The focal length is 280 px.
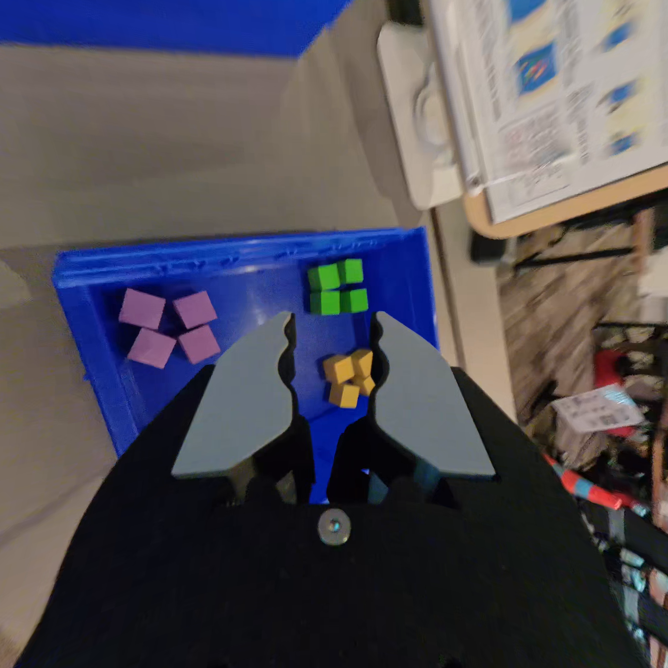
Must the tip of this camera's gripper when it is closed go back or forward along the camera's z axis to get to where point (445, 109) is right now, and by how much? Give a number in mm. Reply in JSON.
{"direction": "forward", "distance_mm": 161}

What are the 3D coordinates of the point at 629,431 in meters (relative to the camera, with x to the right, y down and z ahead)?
(3.823, 1.261, 3.621)

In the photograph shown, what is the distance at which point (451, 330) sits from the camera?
0.498 m

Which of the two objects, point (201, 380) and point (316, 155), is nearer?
point (201, 380)

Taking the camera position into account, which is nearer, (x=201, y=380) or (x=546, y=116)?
(x=201, y=380)

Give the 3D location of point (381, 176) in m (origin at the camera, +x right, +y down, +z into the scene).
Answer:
(0.065, -0.215, 0.382)

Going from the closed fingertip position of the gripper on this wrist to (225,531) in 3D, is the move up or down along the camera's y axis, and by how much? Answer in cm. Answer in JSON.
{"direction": "down", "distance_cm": 4.3}

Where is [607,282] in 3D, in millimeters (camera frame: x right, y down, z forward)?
(3577, -676, 3668)

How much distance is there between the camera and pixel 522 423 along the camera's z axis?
2.417 metres

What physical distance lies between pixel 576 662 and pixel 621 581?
3847 millimetres

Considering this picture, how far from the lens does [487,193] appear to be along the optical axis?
328 mm

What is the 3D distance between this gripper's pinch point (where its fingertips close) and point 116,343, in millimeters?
177

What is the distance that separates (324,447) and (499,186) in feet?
1.150

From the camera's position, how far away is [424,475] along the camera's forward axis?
0.064 m

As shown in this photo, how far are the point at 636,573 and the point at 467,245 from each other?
3631 millimetres

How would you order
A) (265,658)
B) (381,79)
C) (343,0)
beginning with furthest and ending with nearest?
(381,79) → (343,0) → (265,658)

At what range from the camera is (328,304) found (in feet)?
1.021

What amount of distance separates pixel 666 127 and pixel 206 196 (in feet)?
1.429

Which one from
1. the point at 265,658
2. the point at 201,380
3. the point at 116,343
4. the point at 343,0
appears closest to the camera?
the point at 265,658

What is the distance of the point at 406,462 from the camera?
0.219 feet

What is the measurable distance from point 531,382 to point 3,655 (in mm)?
3010

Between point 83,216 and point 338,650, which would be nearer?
point 338,650

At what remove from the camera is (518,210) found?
32.6 centimetres

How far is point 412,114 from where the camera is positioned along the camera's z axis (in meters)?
0.403

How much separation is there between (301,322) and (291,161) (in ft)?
0.574

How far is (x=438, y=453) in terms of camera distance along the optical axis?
67mm

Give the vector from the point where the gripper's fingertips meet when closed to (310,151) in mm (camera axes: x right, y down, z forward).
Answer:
(-26, -198, 173)
